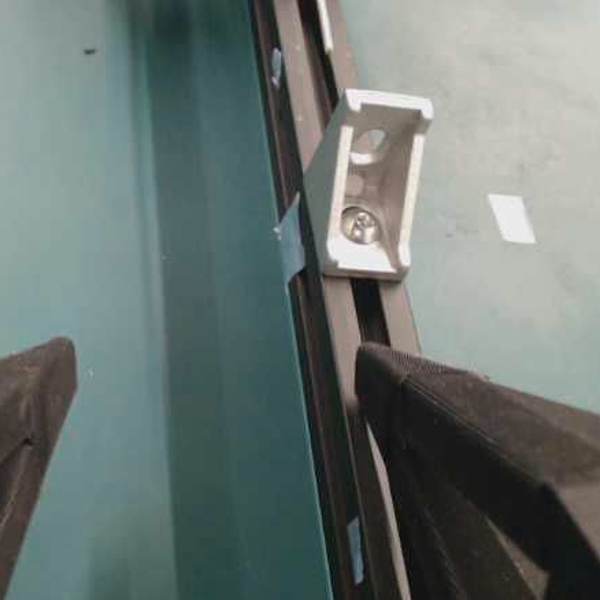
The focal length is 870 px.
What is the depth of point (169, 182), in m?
0.24
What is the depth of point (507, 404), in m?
0.12
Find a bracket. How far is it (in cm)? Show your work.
Pixel: (369, 185)
Edges: (349, 276), (376, 91)
Size in the image = sqrt((376 - 349)^2 + (276 - 91)^2) = 187 px
Real size ≈ 3.8 cm
Depth = focal length * real size / size in the image = 870 * 3.8 / 187 = 17.7 cm
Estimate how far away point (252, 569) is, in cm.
18.3
